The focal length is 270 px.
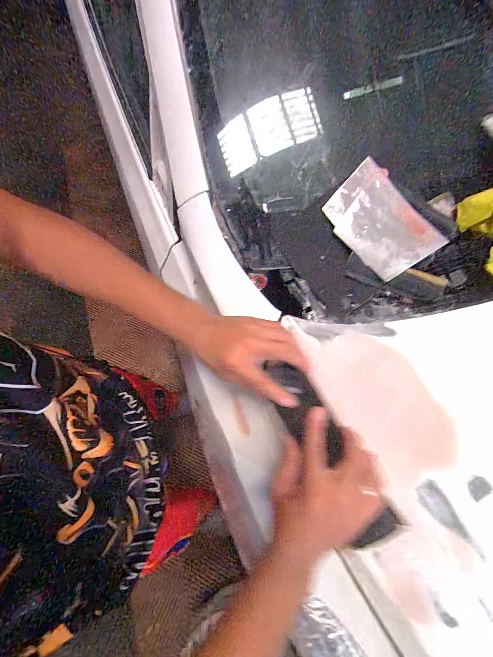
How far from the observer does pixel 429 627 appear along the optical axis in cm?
31.3

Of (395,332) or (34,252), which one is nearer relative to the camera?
(34,252)

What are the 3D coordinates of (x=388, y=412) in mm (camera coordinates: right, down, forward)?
(191, 114, 363)

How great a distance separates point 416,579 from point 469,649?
8.9cm

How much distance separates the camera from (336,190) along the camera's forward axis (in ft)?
1.365

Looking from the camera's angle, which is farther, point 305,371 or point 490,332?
point 490,332

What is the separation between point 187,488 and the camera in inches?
19.57

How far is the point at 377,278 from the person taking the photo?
1.373 feet

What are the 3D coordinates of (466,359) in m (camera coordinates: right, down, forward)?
(0.312, 0.044, 0.382)

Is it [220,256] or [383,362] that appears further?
[220,256]

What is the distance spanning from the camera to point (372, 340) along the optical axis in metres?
0.384

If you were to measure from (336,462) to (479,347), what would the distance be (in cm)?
27.7

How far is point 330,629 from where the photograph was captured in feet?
1.204

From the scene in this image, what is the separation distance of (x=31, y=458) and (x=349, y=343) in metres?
0.377

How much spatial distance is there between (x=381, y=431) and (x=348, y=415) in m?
0.048

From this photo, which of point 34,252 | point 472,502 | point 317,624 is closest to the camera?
point 34,252

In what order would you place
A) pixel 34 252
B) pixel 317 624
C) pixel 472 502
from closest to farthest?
pixel 34 252
pixel 472 502
pixel 317 624

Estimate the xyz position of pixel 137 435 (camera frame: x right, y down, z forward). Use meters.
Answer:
(-0.160, 0.158, 0.397)

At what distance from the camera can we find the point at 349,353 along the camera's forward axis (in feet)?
1.245

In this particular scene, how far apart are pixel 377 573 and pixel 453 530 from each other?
104 mm

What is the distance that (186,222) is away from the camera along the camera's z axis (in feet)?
1.455

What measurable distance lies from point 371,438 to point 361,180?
14.66 inches

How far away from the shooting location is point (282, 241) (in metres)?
0.430
